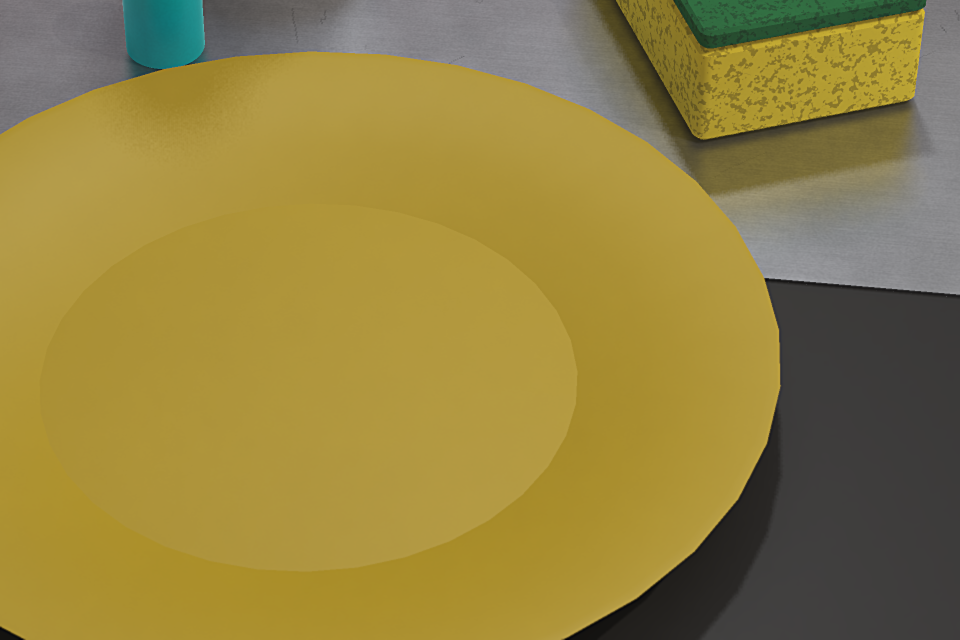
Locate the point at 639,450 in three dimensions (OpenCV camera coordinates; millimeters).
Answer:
(38, 31, 765)

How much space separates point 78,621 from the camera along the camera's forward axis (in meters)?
0.72

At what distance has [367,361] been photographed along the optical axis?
798mm

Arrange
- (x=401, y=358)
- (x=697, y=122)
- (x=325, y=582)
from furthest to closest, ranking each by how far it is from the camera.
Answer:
(x=697, y=122), (x=401, y=358), (x=325, y=582)

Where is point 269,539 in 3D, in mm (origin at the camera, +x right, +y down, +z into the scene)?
(-50, 52, 751)

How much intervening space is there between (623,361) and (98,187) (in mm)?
151

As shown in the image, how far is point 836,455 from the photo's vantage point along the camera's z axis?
2.562 ft

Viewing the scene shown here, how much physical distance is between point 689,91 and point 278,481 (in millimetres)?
177

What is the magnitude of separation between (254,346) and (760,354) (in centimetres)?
12.7

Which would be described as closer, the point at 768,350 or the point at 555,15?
the point at 768,350

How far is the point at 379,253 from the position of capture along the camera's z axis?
0.83 m

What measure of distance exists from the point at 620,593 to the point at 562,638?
1.9 centimetres

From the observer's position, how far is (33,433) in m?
0.78

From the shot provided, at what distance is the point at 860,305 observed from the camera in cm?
82.2

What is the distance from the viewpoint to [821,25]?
2.802 feet

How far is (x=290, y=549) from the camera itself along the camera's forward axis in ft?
2.46
